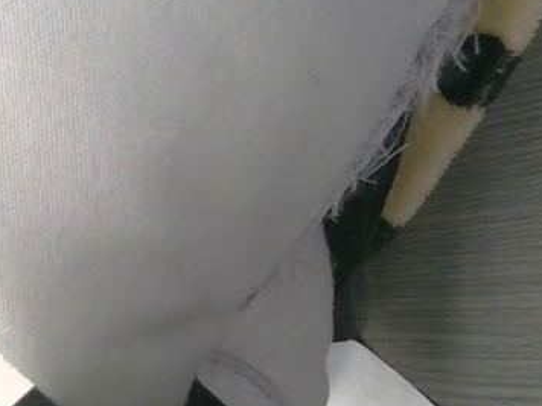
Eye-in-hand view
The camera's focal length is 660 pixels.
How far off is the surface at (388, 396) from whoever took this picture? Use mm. 289 mm.
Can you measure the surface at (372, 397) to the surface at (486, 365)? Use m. 0.051 m.
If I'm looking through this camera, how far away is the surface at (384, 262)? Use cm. 27.8 cm.
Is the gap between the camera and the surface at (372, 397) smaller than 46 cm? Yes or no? Yes.
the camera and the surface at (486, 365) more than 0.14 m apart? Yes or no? Yes.
